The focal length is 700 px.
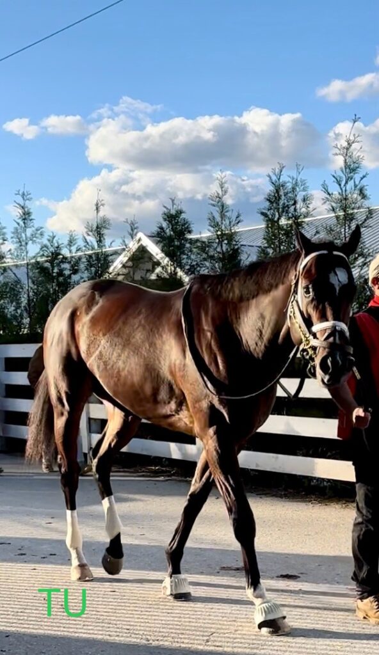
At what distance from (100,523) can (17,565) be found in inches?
50.5

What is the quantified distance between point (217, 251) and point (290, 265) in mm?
4754

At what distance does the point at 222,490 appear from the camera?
348 centimetres

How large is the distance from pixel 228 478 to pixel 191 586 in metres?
1.01

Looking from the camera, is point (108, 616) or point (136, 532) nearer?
point (108, 616)

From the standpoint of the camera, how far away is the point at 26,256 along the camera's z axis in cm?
1054

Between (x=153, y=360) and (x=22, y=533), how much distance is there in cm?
228

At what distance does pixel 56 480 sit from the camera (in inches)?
311

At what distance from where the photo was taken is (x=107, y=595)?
3.95 metres

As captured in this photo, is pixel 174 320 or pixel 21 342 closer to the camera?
pixel 174 320

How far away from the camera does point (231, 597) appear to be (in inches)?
151

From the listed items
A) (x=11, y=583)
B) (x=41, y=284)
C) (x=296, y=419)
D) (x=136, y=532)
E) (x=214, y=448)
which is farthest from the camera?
(x=41, y=284)

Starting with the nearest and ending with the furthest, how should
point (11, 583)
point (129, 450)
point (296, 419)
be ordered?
point (11, 583)
point (296, 419)
point (129, 450)

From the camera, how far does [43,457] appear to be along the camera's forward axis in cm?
510

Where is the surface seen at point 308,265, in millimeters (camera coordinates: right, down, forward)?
(539, -279, 3152)

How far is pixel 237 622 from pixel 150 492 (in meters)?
3.59

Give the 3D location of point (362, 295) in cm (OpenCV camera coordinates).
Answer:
(166, -30, 671)

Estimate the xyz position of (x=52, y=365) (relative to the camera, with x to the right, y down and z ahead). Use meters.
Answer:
(-0.91, 0.25, 4.62)

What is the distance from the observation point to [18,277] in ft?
36.0

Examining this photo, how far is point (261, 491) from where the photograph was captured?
6.90 metres

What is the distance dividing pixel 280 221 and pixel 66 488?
426cm

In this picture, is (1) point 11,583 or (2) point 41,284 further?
(2) point 41,284

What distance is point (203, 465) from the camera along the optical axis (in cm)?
393
